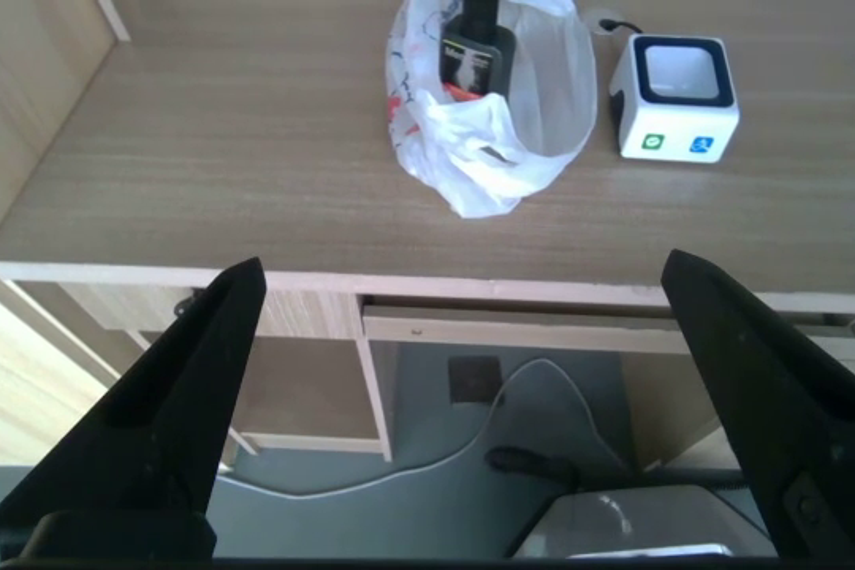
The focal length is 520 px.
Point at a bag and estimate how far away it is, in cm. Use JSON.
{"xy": [542, 129], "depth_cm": 49.7}
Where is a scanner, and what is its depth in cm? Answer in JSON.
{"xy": [673, 97], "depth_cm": 47.7}
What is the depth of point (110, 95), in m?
0.562
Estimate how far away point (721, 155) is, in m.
0.522
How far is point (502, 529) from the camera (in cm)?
98.3
